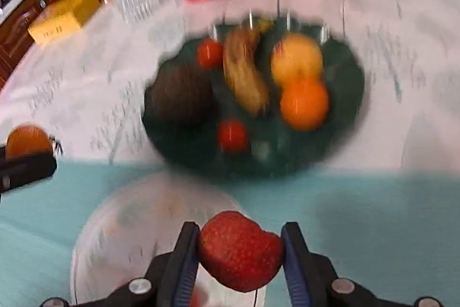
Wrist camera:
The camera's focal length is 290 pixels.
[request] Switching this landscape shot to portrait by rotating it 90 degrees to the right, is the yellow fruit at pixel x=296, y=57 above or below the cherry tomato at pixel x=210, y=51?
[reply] below
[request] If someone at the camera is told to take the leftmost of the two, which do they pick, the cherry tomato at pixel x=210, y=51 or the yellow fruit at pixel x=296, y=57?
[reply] the cherry tomato
